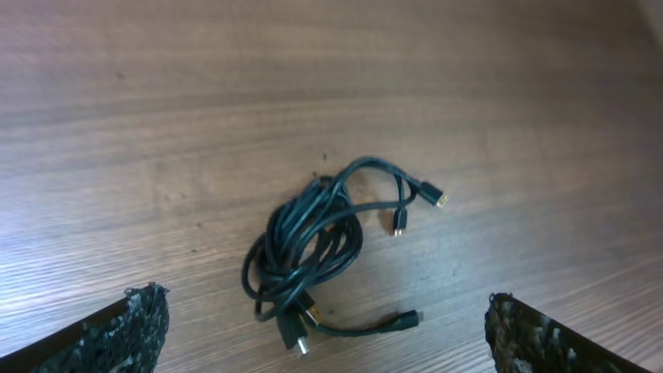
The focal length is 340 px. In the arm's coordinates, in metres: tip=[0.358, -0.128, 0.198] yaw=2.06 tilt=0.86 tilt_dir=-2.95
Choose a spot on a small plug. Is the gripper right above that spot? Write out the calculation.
Small plug: pixel (399, 226)
Going straight down, the gripper lands at: (250, 308)
Offset right in the image ≈ 0.140 m
Offset up in the image ≈ 0.080 m
Image right, in the arm's axes = (cos(yaw), sin(yaw)) = (cos(2.06), sin(2.06)) = (-0.470, 0.883)
Image up, in the arm's axes = (-sin(yaw), cos(yaw)) = (-0.883, -0.470)
Move = offset right × image right + offset up × image up = 0.140 × (-0.470, 0.883) + 0.080 × (-0.883, -0.470) = (-0.136, 0.086) m
New position = tip + move = (0.358, -0.128) + (-0.136, 0.086) = (0.222, -0.042) m
Length of the move = √((-0.136)² + 0.086²) = 0.161 m
Lined up (within 0.02 m)? 0.161 ≥ 0.02, so no
